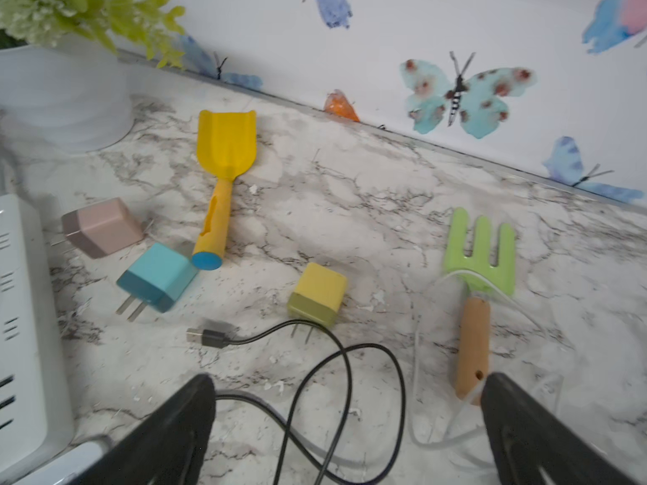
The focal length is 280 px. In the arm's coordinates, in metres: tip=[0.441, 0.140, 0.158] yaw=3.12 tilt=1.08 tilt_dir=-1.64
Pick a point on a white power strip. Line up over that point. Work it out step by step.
White power strip: pixel (11, 330)
Spot straight below the gripper: (326, 420)
Offset right in the image ≈ -0.238 m
Offset up in the image ≈ 0.049 m
Image right, in the arm's axes = (cos(yaw), sin(yaw)) = (cos(3.12), sin(3.12)) = (-1.000, 0.022)
Image up, in the arm's axes = (-sin(yaw), cos(yaw)) = (-0.022, -1.000)
Move = offset right × image right + offset up × image up = -0.238 × (-1.000, 0.022) + 0.049 × (-0.022, -1.000) = (0.237, -0.054) m
New position = tip + move = (0.441, 0.140) + (0.237, -0.054) = (0.678, 0.086) m
Distance to move = √(0.237² + (-0.054)²) = 0.243 m
Lined up before moving (within 0.02 m)? 0.243 ≥ 0.02, so no
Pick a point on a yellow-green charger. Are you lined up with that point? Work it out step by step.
Yellow-green charger: pixel (317, 299)
Spot straight below the gripper: (326, 420)
Offset right in the image ≈ -0.012 m
Offset up in the image ≈ 0.080 m
Image right, in the arm's axes = (cos(yaw), sin(yaw)) = (cos(3.12), sin(3.12)) = (-1.000, 0.022)
Image up, in the arm's axes = (-sin(yaw), cos(yaw)) = (-0.022, -1.000)
Move = offset right × image right + offset up × image up = -0.012 × (-1.000, 0.022) + 0.080 × (-0.022, -1.000) = (0.010, -0.080) m
New position = tip + move = (0.441, 0.140) + (0.010, -0.080) = (0.451, 0.060) m
Distance to move = √(0.010² + (-0.080)²) = 0.081 m
Lined up (within 0.02 m)? 0.081 ≥ 0.02, so no
